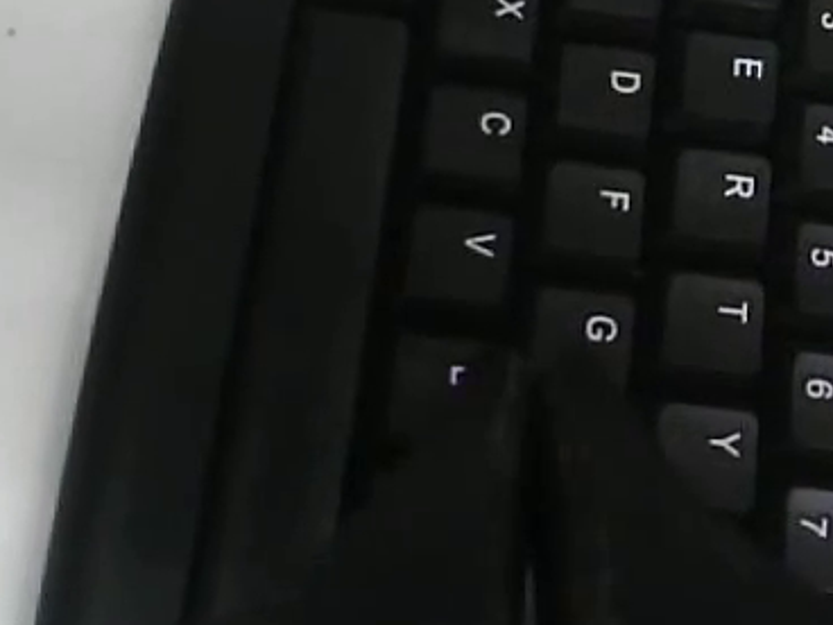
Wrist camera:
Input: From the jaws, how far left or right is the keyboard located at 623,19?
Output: 15 millimeters right
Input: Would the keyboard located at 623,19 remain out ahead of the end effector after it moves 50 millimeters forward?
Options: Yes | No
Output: Yes
